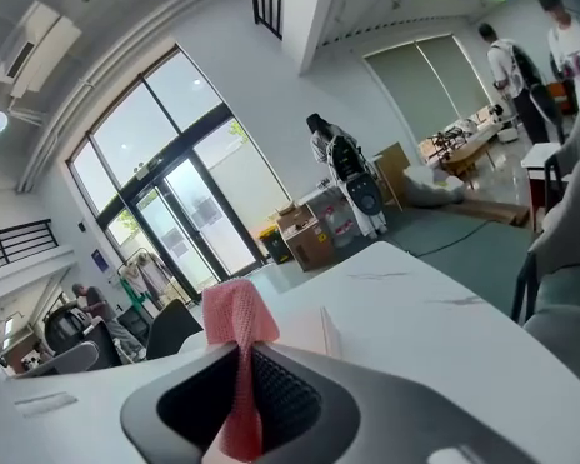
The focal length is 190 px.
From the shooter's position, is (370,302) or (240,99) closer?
(370,302)

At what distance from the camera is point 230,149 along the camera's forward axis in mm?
2799

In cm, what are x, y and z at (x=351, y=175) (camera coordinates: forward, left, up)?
(186.7, -61.1, 54.9)

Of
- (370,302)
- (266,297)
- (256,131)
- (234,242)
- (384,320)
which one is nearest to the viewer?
(384,320)

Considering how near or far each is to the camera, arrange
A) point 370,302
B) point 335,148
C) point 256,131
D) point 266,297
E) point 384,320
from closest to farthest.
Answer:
point 384,320 < point 370,302 < point 335,148 < point 266,297 < point 256,131

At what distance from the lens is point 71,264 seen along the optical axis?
2409mm

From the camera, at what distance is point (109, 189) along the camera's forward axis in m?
2.624

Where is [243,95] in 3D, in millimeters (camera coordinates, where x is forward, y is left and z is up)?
(2445, 593, 2004)

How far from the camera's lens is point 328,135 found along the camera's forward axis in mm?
1867

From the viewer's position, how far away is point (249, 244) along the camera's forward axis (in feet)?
10.065

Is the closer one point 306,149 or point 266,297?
point 266,297

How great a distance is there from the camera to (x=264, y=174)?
290.8cm

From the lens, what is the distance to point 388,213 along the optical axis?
8.034 ft

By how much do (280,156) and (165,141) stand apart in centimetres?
195.4

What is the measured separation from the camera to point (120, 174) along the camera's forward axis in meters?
2.621

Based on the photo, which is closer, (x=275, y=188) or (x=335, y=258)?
(x=335, y=258)

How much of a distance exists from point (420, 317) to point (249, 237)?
2.925 m

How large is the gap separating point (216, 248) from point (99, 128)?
347.7 centimetres

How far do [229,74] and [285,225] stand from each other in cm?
241.9

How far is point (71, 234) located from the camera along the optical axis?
237.6cm

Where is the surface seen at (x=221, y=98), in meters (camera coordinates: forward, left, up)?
(2.449, 0.918, 2.030)

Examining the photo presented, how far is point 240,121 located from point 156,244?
2.506m

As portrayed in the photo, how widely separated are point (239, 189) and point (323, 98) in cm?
185.8
